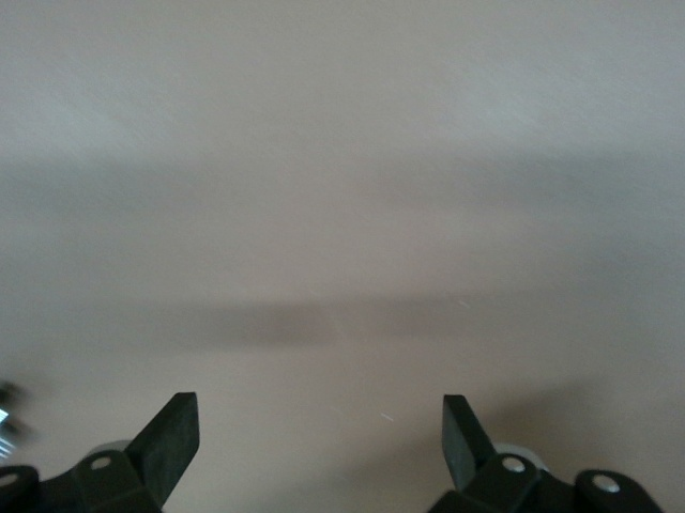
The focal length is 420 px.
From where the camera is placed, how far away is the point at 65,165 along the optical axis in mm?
234

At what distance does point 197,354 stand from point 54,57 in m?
0.186

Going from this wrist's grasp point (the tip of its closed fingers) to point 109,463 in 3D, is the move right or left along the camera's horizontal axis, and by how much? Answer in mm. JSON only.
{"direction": "left", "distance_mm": 49}

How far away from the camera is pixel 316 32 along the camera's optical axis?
0.729 ft

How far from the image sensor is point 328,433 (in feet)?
0.951

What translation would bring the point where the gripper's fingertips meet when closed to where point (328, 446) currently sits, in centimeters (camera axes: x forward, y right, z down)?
(12.8, -0.2, 6.9)

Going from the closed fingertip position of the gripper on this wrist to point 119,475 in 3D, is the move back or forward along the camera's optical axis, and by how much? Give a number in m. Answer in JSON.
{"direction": "back", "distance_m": 0.065}

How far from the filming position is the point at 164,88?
22.6 cm

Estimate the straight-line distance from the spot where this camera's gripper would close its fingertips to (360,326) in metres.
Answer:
0.109

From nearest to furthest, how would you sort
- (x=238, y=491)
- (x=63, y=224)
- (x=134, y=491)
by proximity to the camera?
(x=134, y=491)
(x=63, y=224)
(x=238, y=491)

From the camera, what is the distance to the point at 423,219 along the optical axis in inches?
9.95

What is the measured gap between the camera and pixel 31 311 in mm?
255

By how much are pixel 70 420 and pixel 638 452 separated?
409 millimetres

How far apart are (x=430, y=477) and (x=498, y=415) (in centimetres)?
6.9

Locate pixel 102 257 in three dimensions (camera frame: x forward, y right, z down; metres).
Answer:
(0.249, -0.147, -0.002)

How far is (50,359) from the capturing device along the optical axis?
0.868ft

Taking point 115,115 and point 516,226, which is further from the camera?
point 516,226

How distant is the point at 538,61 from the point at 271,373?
24.9 cm

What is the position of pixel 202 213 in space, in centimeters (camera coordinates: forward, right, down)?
(24.5, -8.5, -2.8)

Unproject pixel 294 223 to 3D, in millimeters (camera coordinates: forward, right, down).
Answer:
(250, -31, -22)

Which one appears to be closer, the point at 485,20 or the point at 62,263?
the point at 485,20

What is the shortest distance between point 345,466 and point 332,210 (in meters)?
0.186

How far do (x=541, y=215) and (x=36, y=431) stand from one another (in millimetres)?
360

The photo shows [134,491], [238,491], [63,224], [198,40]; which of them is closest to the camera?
[134,491]

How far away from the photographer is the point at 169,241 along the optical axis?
0.814ft

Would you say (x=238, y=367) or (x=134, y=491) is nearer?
(x=134, y=491)

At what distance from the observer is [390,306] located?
0.267 metres
